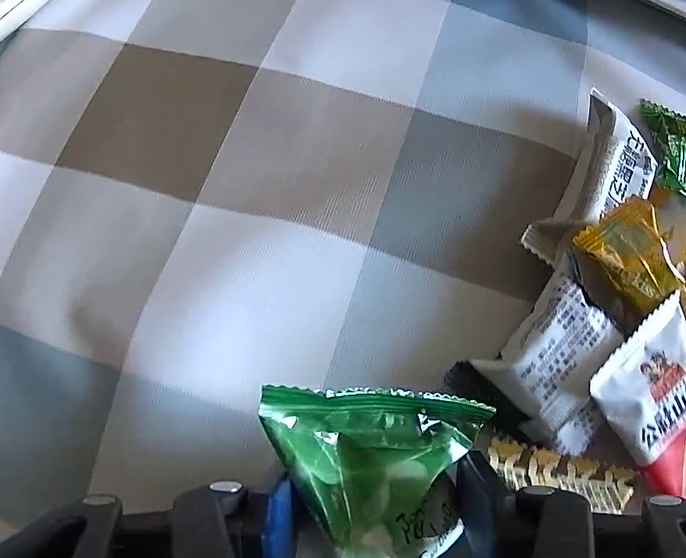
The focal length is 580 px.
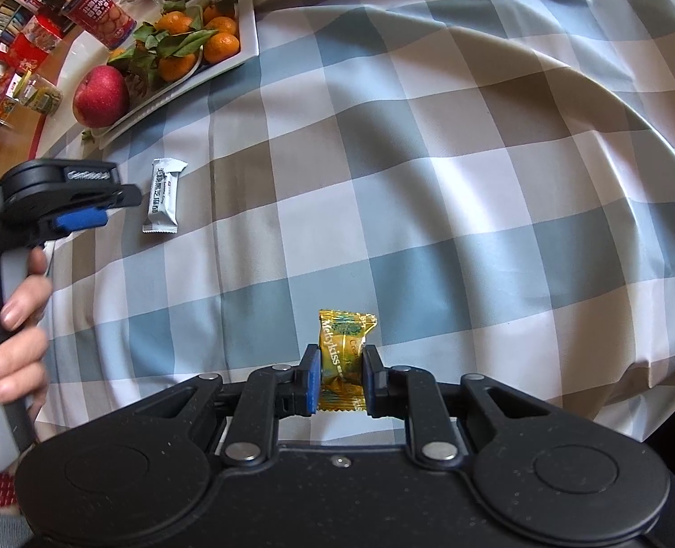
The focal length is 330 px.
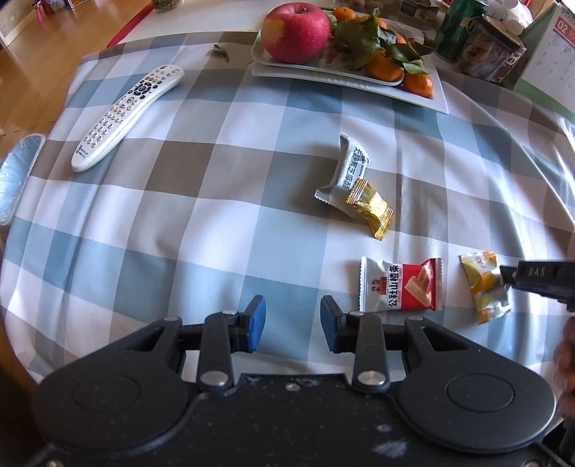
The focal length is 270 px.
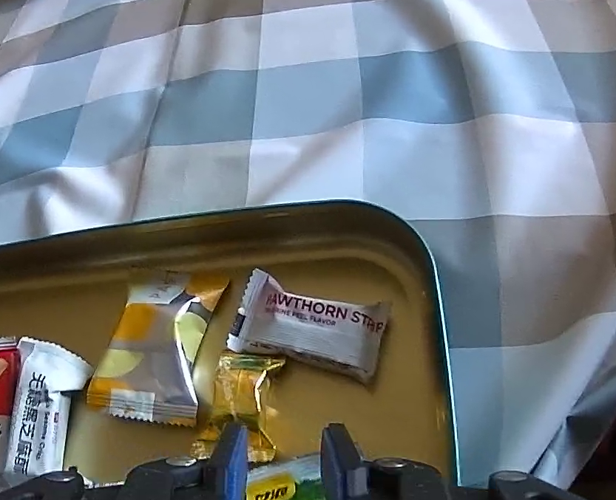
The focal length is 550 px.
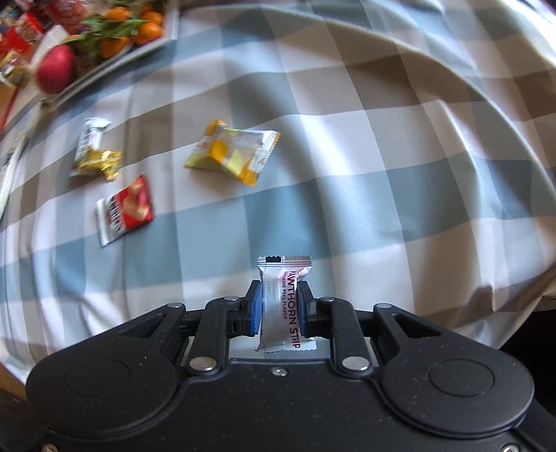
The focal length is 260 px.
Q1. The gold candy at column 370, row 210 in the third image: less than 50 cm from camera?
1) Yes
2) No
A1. 1

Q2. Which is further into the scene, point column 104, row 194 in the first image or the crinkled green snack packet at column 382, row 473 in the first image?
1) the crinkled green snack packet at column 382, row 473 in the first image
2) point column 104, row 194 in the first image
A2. 2

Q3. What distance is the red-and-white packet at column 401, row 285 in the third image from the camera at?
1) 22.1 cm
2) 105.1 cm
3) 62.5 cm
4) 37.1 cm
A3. 1

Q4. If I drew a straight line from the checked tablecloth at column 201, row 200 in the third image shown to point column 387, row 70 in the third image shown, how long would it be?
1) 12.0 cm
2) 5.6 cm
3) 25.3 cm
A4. 3

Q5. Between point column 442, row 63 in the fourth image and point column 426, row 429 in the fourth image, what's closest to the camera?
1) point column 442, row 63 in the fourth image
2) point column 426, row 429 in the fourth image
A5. 2

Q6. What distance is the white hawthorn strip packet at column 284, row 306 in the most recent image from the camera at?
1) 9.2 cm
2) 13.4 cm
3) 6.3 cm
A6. 2

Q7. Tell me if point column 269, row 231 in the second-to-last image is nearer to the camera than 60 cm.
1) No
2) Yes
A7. 2

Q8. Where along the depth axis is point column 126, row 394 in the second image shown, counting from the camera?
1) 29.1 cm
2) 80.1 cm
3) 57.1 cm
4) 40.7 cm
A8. 1

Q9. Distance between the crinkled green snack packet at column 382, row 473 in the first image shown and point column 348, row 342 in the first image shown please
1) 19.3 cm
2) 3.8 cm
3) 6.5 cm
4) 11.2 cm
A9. 3

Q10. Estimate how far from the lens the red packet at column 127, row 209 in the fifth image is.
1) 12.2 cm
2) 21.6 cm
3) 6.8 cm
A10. 2

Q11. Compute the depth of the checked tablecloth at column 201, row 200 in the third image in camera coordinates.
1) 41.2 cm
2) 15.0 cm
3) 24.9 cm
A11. 3

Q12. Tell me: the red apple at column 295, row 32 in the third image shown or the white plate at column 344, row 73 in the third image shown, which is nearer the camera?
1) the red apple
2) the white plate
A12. 1

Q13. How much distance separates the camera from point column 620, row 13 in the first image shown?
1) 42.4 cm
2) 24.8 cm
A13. 2

